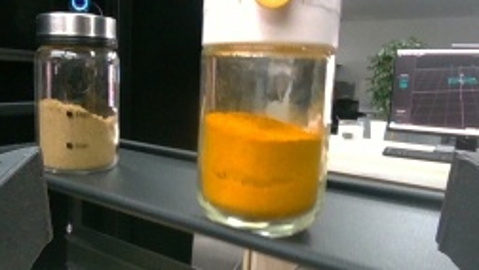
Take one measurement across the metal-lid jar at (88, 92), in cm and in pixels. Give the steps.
Actual size ≈ 5.2 cm
Edge pixels: (35, 92), (118, 92)
Apparent size = 118 − 35 = 83 px
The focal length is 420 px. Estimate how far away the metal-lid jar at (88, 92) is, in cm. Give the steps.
Distance = focal length × actual size ÷ apparent size = 420 × 5.2 ÷ 83 = 26.3 cm
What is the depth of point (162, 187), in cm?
22.3
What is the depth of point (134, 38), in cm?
136.5
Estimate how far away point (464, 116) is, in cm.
163.8
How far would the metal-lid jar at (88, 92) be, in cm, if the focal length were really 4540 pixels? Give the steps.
Distance = focal length × actual size ÷ apparent size = 4540 × 5.2 ÷ 83 = 284.4 cm
